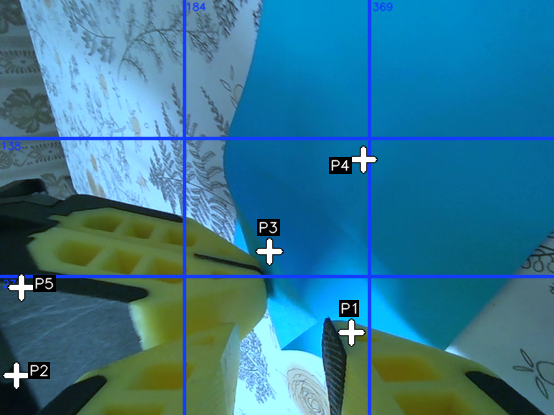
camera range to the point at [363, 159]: 9cm.
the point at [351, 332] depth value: 8cm.
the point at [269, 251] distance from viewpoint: 14cm.
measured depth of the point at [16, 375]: 8cm.
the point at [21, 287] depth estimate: 7cm.
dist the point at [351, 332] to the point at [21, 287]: 7cm.
